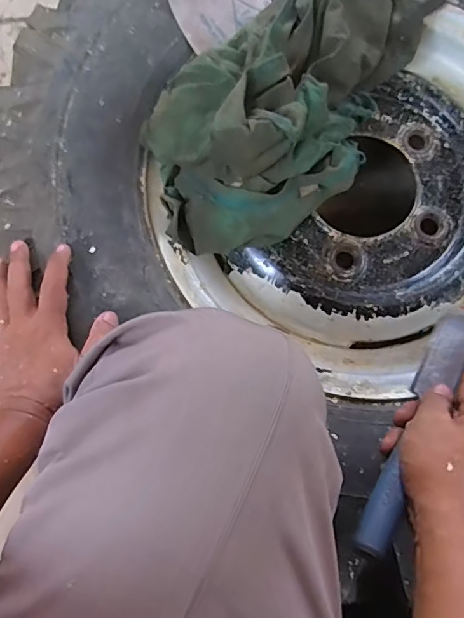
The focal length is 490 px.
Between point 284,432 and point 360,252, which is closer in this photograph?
point 284,432

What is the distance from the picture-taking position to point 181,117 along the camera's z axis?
0.462 meters

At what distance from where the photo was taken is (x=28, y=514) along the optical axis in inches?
9.89

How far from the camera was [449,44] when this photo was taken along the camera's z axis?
549mm

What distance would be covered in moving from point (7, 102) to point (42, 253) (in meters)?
0.172

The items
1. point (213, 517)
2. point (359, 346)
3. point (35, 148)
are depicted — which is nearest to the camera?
point (213, 517)

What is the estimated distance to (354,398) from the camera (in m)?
0.457

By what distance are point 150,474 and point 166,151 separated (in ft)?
1.096

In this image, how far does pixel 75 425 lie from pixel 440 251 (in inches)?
16.31

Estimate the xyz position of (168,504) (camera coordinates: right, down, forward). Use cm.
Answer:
(-2.9, 8.8, 22.2)

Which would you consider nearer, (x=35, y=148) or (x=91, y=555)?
(x=91, y=555)

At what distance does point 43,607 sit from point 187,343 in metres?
0.140

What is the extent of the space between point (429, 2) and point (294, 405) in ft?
1.625

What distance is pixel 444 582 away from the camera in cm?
30.2

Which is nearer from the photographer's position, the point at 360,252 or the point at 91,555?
the point at 91,555

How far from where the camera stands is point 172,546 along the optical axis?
0.219 metres

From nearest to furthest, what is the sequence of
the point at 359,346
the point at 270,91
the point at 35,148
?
the point at 270,91
the point at 35,148
the point at 359,346

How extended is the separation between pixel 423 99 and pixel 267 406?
44.7cm

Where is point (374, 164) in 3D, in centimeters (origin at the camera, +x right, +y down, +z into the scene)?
(19.7, -20.1, 68.0)

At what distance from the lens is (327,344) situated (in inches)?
20.43

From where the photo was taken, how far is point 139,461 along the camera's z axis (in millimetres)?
227

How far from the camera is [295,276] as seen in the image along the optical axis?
487 mm

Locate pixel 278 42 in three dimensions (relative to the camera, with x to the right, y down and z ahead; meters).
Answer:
(0.045, -0.261, 0.478)
